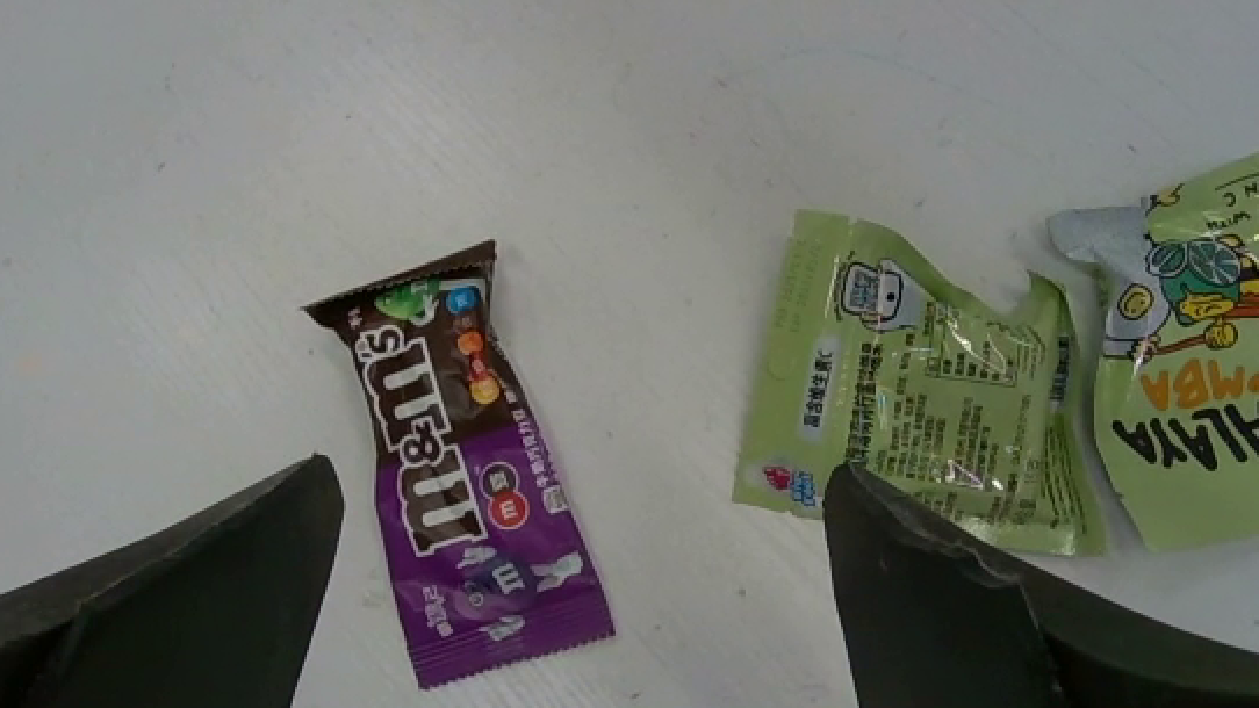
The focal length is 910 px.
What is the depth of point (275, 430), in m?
0.30
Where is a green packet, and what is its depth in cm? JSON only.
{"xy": [921, 418], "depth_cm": 26.3}
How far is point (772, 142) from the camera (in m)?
0.30
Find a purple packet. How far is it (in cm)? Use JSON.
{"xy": [468, 488], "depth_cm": 27.5}
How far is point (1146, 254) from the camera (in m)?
0.26
